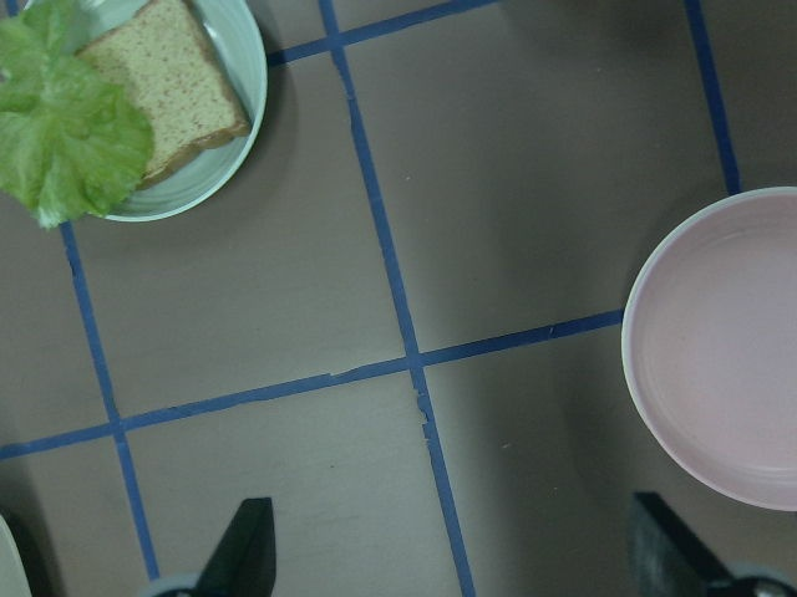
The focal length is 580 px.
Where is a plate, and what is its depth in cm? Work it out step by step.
Position in the image: (710, 322)
Edges: (709, 207), (709, 485)
Span in pixels = 485 - 207 = 278 px
Physical span ≈ 18.0 cm
Distance from the camera = focal length × physical span / span in pixels = 580 × 18.0 / 278 = 37.6 cm
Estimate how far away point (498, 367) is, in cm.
41.7
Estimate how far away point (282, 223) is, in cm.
43.1
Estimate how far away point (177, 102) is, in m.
0.410
